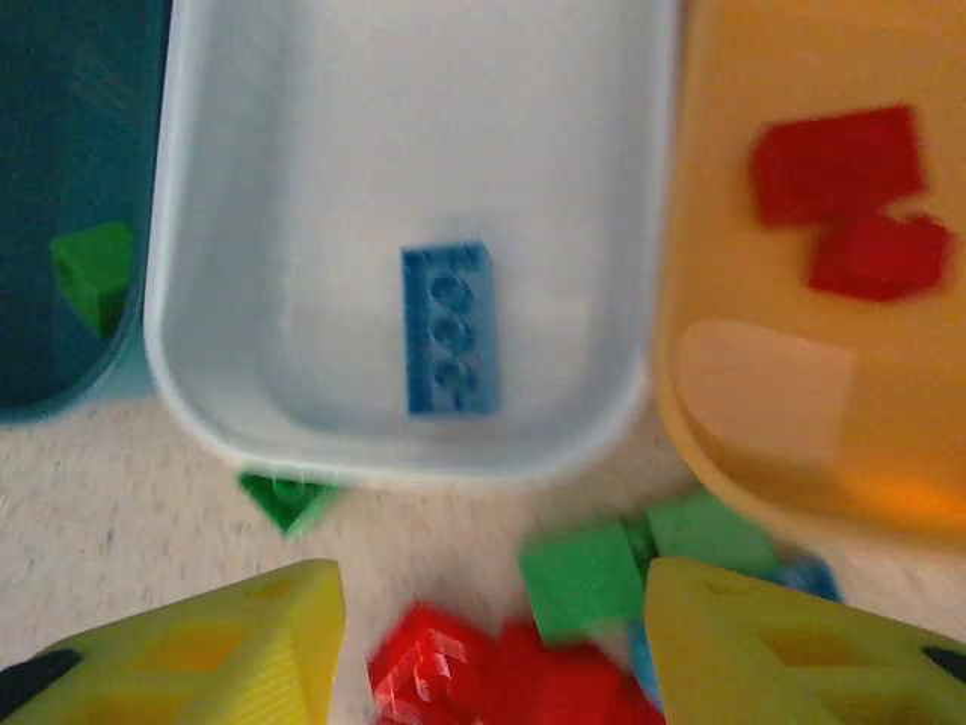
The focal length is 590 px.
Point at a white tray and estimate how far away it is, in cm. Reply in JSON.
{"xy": [408, 151], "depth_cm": 25.0}
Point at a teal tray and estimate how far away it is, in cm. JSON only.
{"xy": [61, 151], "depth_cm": 27.2}
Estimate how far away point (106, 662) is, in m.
0.062
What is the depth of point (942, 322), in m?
0.214
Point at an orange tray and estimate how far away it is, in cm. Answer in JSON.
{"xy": [815, 378], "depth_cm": 21.9}
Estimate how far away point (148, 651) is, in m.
0.066
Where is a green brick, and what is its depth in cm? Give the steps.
Position in the image: (92, 268)
Edge pixels: (91, 228), (91, 330)
Size in the image = 330 - 228 = 102 px
True size ≈ 4.2 cm
Depth = focal length * true size / size in the image = 590 * 4.2 / 102 = 24.3 cm
